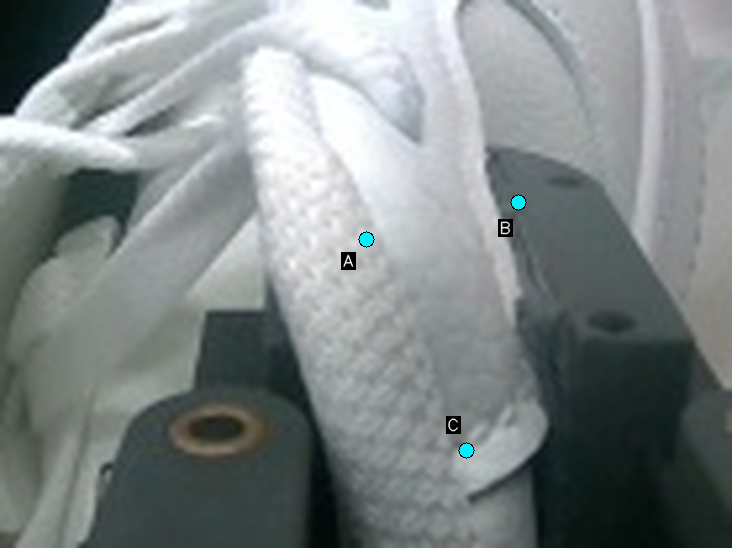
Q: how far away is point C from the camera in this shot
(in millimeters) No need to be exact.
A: Roughly 82 millimeters from the viewpoint.
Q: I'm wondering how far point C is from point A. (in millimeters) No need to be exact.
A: Estimated: 18 millimeters.
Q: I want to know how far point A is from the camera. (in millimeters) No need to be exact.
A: Somewhere near 88 millimeters.
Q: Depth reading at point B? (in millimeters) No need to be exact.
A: 102 millimeters.
